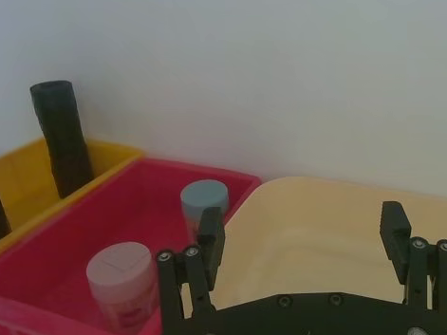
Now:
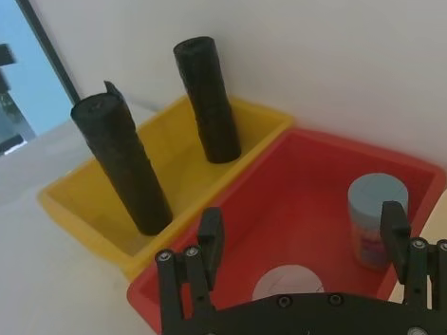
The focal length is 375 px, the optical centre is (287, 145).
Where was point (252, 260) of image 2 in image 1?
hidden
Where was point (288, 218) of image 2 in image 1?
[135, 234]
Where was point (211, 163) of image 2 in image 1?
[63, 198]
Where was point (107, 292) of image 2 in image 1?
out of view
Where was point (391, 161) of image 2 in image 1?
[220, 176]
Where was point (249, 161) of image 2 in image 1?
[98, 182]
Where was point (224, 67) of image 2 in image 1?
[81, 111]
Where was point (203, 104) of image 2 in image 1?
[57, 139]
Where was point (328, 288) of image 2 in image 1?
hidden
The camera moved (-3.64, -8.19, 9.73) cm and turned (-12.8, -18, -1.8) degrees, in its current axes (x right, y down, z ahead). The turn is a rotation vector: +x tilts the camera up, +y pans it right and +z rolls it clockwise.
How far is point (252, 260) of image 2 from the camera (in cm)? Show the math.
Same point in image 1: hidden, so can't triangulate
Depth ≈ 36.9 cm
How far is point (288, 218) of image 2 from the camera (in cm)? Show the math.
Same point in image 1: (135, 234)
Lens distortion: small
Corrected for the turn = (135, 234) rotated by (12.8, 18, 1.8) degrees = (262, 142)
Disparity in y = 142 − 218 = -76 px
Pixels from centre = 142 − 145 = -3 px
Depth = (focal length × move down − pixels from centre × move ahead) ÷ disparity = (375 × (-8.19) − (-3) × 9.73) ÷ (-76) = (-3071.25 − (-29.19)) ÷ (-76) = -3042.06 ÷ (-76) = 40.0 cm
